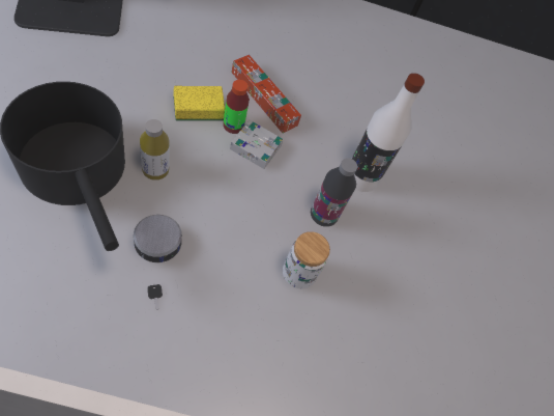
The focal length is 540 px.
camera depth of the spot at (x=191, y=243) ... 39.9 inches
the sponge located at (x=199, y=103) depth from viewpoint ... 44.7 inches
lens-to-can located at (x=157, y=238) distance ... 38.2 inches
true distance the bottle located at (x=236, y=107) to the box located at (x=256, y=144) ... 3.5 inches
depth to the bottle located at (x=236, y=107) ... 42.7 inches
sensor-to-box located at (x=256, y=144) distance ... 44.2 inches
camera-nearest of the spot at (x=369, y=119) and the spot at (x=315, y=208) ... The spot at (x=315, y=208)
